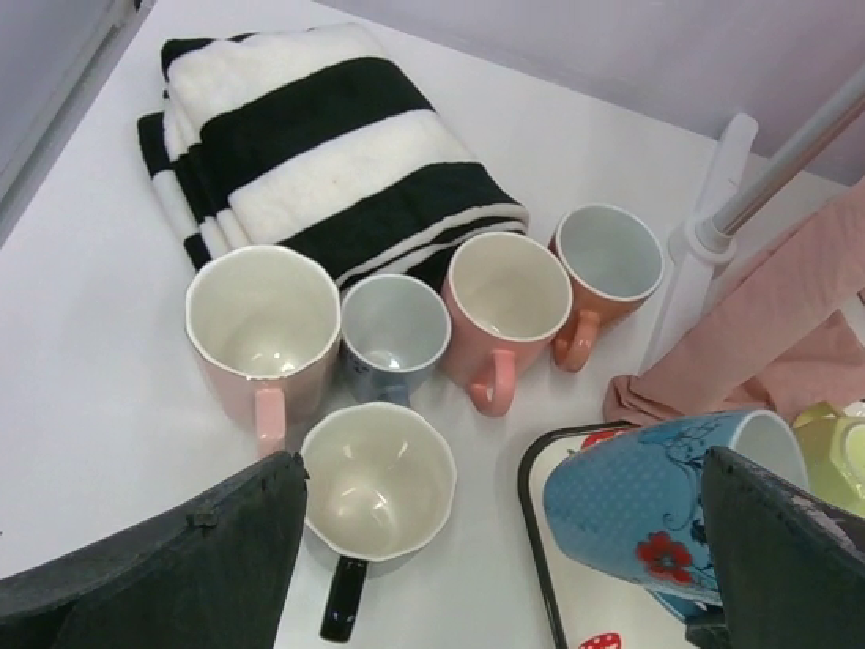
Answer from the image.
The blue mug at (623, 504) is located fifteen centimetres from the end effector's fingertips.
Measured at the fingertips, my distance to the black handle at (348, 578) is twenty-one centimetres.
